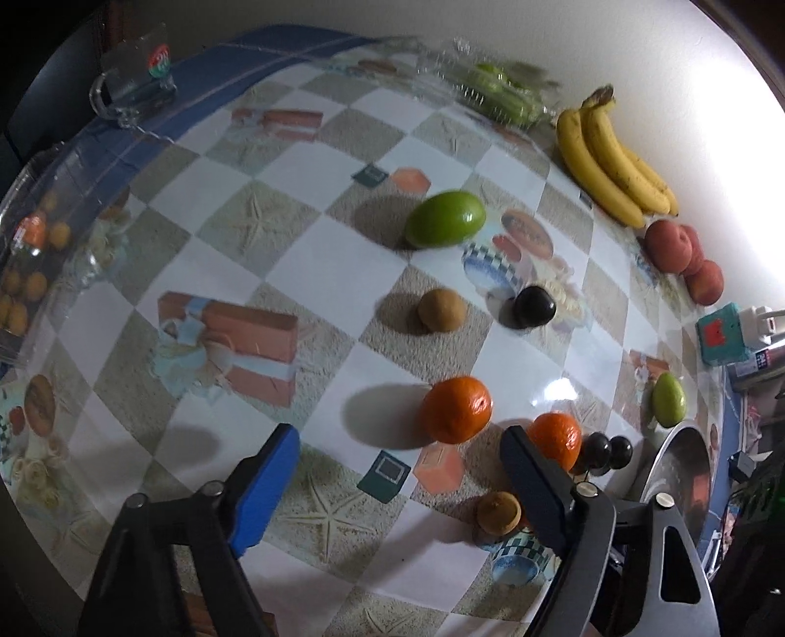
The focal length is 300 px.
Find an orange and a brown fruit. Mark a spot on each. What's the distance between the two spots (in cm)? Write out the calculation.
Orange: at (457, 409), depth ~ 13.5 cm
Brown fruit: at (442, 309), depth ~ 16.2 cm
Offset across the image ~ 4.9 cm
Depth offset = 16.2 - 13.5 = 2.7 cm
Distance = sqrt(offset across the image**2 + depth offset**2) = sqrt(4.9**2 + 2.7**2) = 5.6 cm
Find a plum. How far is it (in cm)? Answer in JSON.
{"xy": [534, 306], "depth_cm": 18.3}
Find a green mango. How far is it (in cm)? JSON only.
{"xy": [446, 217], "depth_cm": 16.9}
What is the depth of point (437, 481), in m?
0.16
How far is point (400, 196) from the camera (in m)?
0.20
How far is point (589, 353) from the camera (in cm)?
21.0
